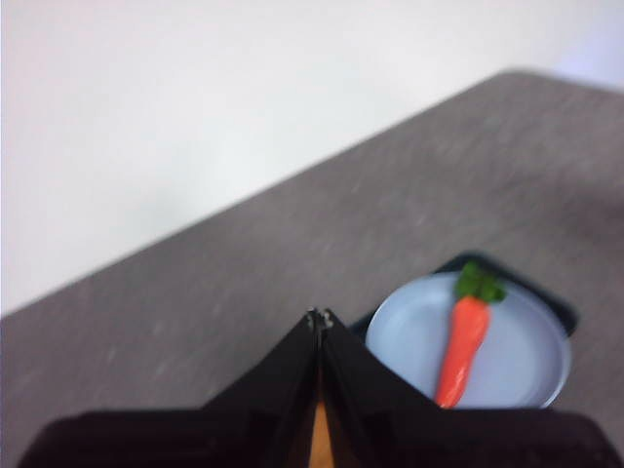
Check whether the distance from the camera to the point at (121, 109) exceeds 40 in.
Answer: no
i need the depth for the point at (119, 158)
A rough figure will do. Reply in plain English.
Answer: That's 27 in.
From this vantage point, how far off is the point at (274, 237)? A rough figure will do. Reply in plain English.
Answer: Around 29 in.
